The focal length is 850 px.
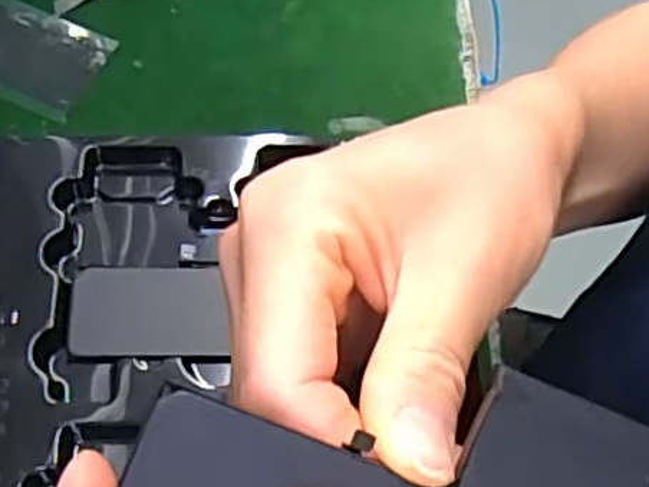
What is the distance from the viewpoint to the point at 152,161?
301 millimetres

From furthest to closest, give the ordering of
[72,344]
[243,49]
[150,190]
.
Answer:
[243,49] > [150,190] > [72,344]

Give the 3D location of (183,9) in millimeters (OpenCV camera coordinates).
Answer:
(-80, -130, 478)

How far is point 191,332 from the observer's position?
0.894 feet

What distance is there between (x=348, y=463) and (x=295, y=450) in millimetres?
10

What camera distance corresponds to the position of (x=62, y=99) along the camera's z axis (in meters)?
0.440

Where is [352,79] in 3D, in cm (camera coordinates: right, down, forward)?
(1.3, -8.7, 46.6)

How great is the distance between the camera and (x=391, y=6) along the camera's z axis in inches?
19.36

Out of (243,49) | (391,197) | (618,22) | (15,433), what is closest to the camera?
(391,197)

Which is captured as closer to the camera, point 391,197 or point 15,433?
point 391,197

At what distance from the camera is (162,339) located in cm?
27.1

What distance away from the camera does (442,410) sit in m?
0.172

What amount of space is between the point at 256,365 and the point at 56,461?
103 millimetres

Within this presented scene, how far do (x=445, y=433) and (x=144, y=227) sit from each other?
0.160m

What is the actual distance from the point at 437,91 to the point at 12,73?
0.227 m

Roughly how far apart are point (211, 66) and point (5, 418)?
0.869ft

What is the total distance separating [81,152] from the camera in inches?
11.60

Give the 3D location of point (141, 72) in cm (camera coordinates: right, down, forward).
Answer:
(-9.9, -9.1, 45.4)

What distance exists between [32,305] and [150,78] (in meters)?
0.215

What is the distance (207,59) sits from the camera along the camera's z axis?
463 millimetres

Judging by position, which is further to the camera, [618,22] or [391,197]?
[618,22]

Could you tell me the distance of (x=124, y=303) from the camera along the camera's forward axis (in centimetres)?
27.6
